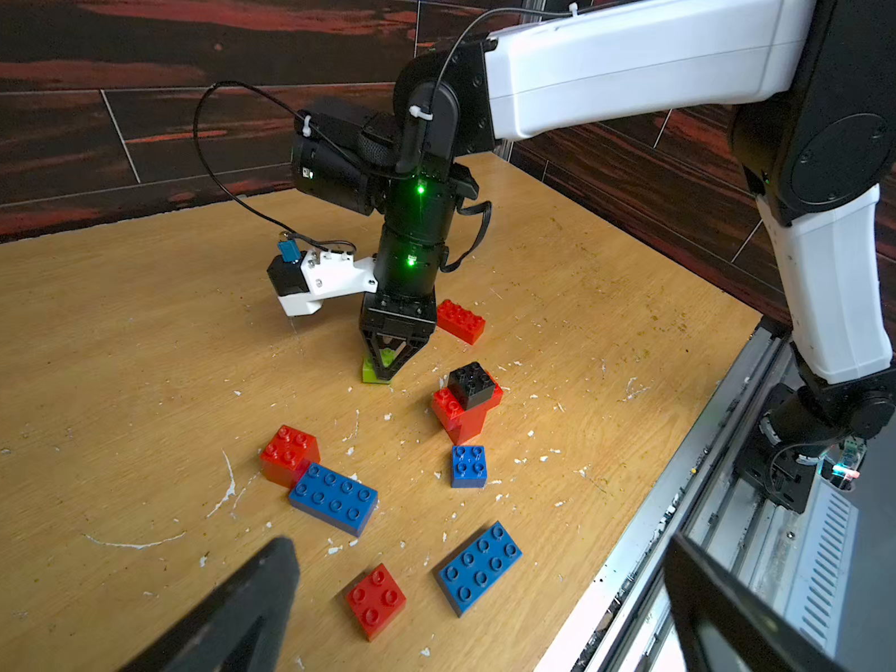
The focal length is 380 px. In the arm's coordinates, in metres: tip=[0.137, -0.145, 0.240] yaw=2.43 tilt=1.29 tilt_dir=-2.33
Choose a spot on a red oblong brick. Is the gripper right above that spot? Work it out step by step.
Red oblong brick: pixel (461, 319)
Where the gripper would land: below the image
Error right in the image: about 0.027 m
Error up in the image: about 0.332 m
Image right, in the arm's axes = (cos(yaw), sin(yaw)) = (cos(2.43), sin(2.43)) = (-0.757, 0.653)
Image up, in the arm's axes = (-sin(yaw), cos(yaw)) = (-0.653, -0.757)
Move = error right * image right + error up * image up = 0.027 * (-0.757, 0.653) + 0.332 * (-0.653, -0.757) = (-0.237, -0.234) m
New position = tip + move = (0.137, -0.145) + (-0.237, -0.234) = (-0.100, -0.379) m
Distance to move = sqrt((-0.237)^2 + (-0.234)^2) = 0.333 m
Lined up (within 0.02 m)? 0.333 >= 0.02, so no
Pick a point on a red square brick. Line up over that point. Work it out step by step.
Red square brick: pixel (289, 452)
Where the gripper would land: below the image
Error right in the image: about -0.114 m
Error up in the image: about 0.130 m
Image right, in the arm's axes = (cos(yaw), sin(yaw)) = (cos(2.43), sin(2.43)) = (-0.757, 0.653)
Image up, in the arm's axes = (-sin(yaw), cos(yaw)) = (-0.653, -0.757)
Move = error right * image right + error up * image up = -0.114 * (-0.757, 0.653) + 0.130 * (-0.653, -0.757) = (0.001, -0.173) m
New position = tip + move = (0.137, -0.145) + (0.001, -0.173) = (0.138, -0.318) m
Distance to move = sqrt(0.001^2 + (-0.173)^2) = 0.173 m
Lined up already (within 0.02 m)? 0.173 >= 0.02, so no
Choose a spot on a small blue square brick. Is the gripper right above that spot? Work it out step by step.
Small blue square brick: pixel (468, 466)
Where the gripper would land: below the image
Error right in the image: about 0.038 m
Error up in the image: about 0.145 m
Image right, in the arm's axes = (cos(yaw), sin(yaw)) = (cos(2.43), sin(2.43)) = (-0.757, 0.653)
Image up, in the arm's axes = (-sin(yaw), cos(yaw)) = (-0.653, -0.757)
Move = error right * image right + error up * image up = 0.038 * (-0.757, 0.653) + 0.145 * (-0.653, -0.757) = (-0.123, -0.085) m
New position = tip + move = (0.137, -0.145) + (-0.123, -0.085) = (0.014, -0.230) m
Distance to move = sqrt((-0.123)^2 + (-0.085)^2) = 0.150 m
Lined up (within 0.02 m)? 0.150 >= 0.02, so no
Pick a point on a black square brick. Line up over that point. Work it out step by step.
Black square brick: pixel (470, 385)
Where the gripper would land: below the image
Error right in the image: about 0.029 m
Error up in the image: about 0.186 m
Image right, in the arm's axes = (cos(yaw), sin(yaw)) = (cos(2.43), sin(2.43)) = (-0.757, 0.653)
Image up, in the arm's axes = (-sin(yaw), cos(yaw)) = (-0.653, -0.757)
Move = error right * image right + error up * image up = 0.029 * (-0.757, 0.653) + 0.186 * (-0.653, -0.757) = (-0.143, -0.122) m
New position = tip + move = (0.137, -0.145) + (-0.143, -0.122) = (-0.006, -0.267) m
Distance to move = sqrt((-0.143)^2 + (-0.122)^2) = 0.188 m
Lined up already (within 0.02 m)? 0.188 >= 0.02, so no
